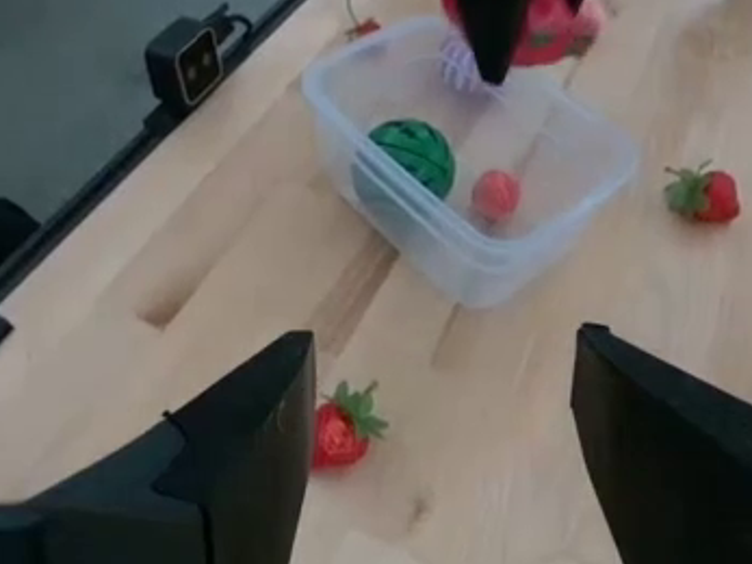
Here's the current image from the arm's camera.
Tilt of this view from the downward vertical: 35 degrees
